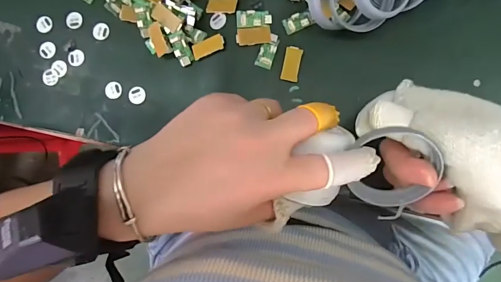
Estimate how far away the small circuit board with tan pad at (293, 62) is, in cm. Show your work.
Edges: (295, 46), (288, 81)
Physical span ≈ 3.3 cm
Span in pixels = √((295 − 288)² + (81 − 46)²) = 36 px
Focal length ≈ 350 px
Distance from the camera = focal length × physical span ÷ span in pixels = 350 × 3.3 ÷ 36 = 32.1 cm
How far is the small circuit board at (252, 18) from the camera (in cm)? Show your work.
Edges: (236, 19), (271, 17)
Physical span ≈ 3.3 cm
Span in pixels = √((271 − 236)² + (19 − 17)²) = 35 px
Distance from the camera = focal length × physical span ÷ span in pixels = 350 × 3.3 ÷ 35 = 33.0 cm
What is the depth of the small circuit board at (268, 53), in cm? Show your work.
Edges: (274, 34), (261, 67)
Physical span ≈ 3.4 cm
Span in pixels = √((274 − 261)² + (67 − 34)²) = 35 px
Distance from the camera = focal length × physical span ÷ span in pixels = 350 × 3.4 ÷ 35 = 34.0 cm
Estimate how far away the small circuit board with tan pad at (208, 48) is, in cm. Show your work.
Edges: (192, 53), (223, 39)
Physical span ≈ 3.2 cm
Span in pixels = √((223 − 192)² + (53 − 39)²) = 34 px
Distance from the camera = focal length × physical span ÷ span in pixels = 350 × 3.2 ÷ 34 = 32.9 cm
